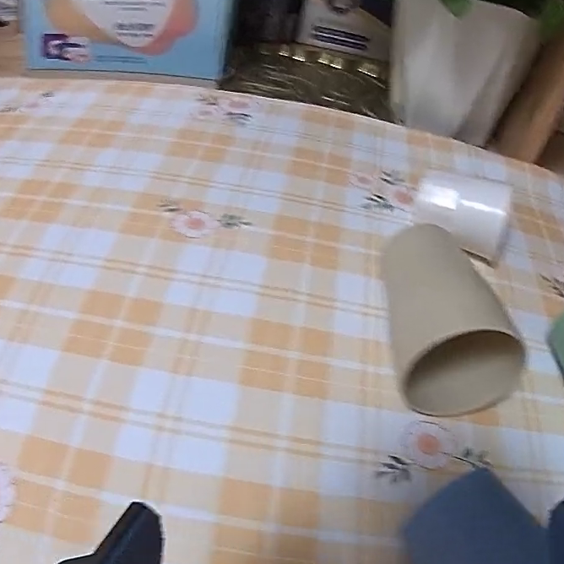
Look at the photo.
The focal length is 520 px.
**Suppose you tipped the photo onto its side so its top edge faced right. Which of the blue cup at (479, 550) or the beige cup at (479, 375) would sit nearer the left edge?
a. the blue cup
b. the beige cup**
a

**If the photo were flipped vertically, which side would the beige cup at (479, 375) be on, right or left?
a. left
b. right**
b

